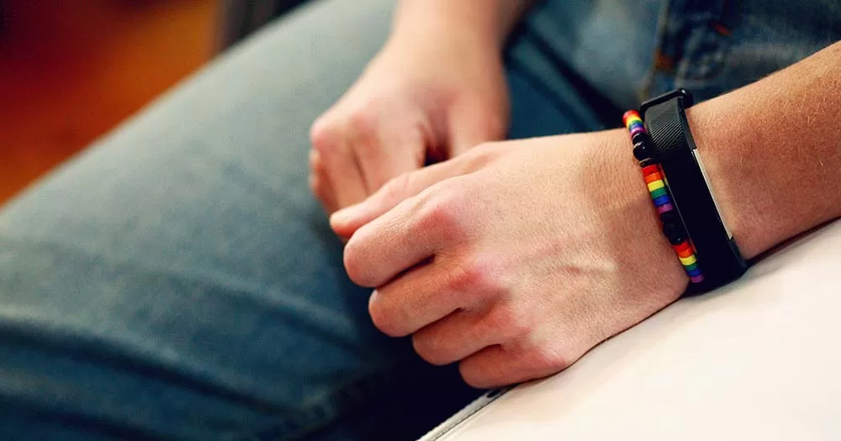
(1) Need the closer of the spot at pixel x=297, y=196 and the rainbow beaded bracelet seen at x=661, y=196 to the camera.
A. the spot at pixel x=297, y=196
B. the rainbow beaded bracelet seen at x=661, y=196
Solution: B
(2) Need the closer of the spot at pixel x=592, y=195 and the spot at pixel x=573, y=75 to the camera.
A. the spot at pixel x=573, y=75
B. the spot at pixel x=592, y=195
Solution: B
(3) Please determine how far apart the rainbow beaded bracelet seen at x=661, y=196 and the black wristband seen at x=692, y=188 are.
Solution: 0.4in
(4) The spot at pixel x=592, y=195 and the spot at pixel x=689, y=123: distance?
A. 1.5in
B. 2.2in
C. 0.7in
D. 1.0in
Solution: A
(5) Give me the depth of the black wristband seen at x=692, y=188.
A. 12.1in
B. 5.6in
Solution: A
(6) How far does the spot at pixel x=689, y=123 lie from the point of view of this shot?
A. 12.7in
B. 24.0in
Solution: A
